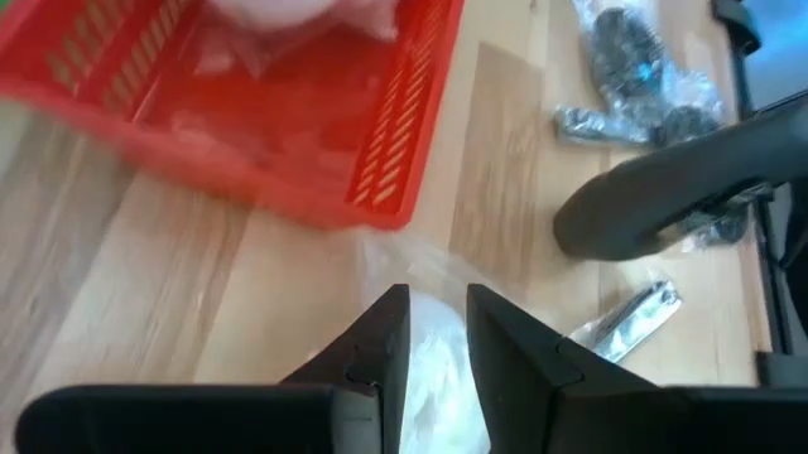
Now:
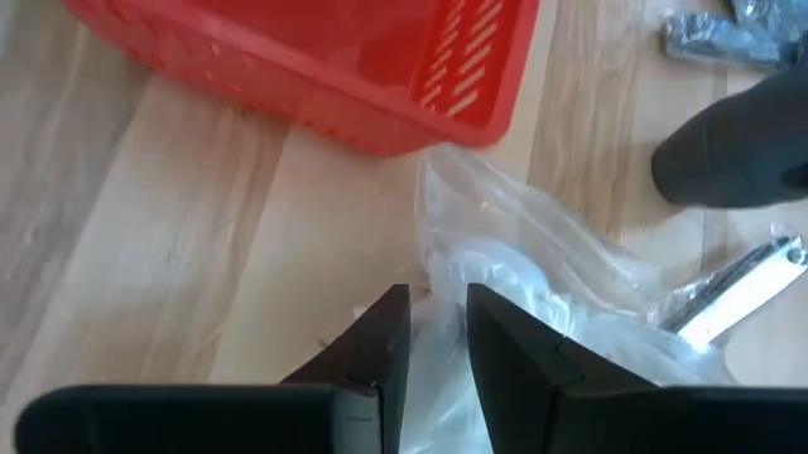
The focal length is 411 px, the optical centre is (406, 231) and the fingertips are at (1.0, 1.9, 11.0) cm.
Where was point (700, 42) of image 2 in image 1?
[583, 129]
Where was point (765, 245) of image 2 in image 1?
[647, 288]
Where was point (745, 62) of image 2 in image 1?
[622, 143]
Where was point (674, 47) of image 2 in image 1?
[564, 133]
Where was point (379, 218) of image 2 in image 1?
[326, 280]
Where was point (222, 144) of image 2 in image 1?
[195, 223]
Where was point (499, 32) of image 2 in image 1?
[410, 141]
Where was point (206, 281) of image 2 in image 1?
[179, 338]
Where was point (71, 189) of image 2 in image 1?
[66, 265]
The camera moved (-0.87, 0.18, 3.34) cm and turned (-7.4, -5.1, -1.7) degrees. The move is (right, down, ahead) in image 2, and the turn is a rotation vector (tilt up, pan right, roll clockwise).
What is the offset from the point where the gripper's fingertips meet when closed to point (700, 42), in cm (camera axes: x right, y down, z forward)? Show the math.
Same point in image 1: (583, 129)
Lens distortion: small
Without the rotation = (583, 129) rotated by (7.4, 5.1, 1.7) degrees = (641, 71)
Parallax in x = 641 - 700 = -59 px
Pixels from centre = 641 - 406 = 235 px
Depth = (focal length × move right - pixels from centre × move ahead) / parallax = (411 × (-0.87) - 235 × 3.34) / (-59) = (-357.57 - 784.9) / (-59) = -1142.47 / (-59) = 19.4 cm
Right of the camera ≈ 14.1 cm
Down from the camera ≈ -9.0 cm
From the fingertips = (right, down, depth) - fingertips = (14.1, -9.0, 19.4) - (1.0, 1.9, 11.0) = (13.1, -10.9, 8.4) cm
Would closing now pinch that exact spot? no
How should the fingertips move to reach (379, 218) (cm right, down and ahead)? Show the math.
Same point in image 1: (326, 280)
Lens distortion: small
Without the rotation = (326, 280) rotated by (7.4, 5.1, 1.7) degrees = (363, 225)
Parallax in x = 363 - 379 = -16 px
Pixels from centre = 363 - 406 = -43 px
Depth = (focal length × move right - pixels from centre × move ahead) / parallax = (411 × (-0.87) - (-43) × 3.34) / (-16) = (-357.57 - (-143.62)) / (-16) = -213.95 / (-16) = 13.4 cm
Right of the camera = (x - centre x) × depth / focal length = (379 - 406) × 13.4 / 411 = -0.9 cm
Down from the camera = (y - centre y) × depth / focal length = (218 - 231) × 13.4 / 411 = -0.4 cm
From the fingertips = (right, down, depth) - fingertips = (-0.9, -0.4, 13.4) - (1.0, 1.9, 11.0) = (-1.9, -2.3, 2.4) cm
Would closing now pinch that exact spot? no
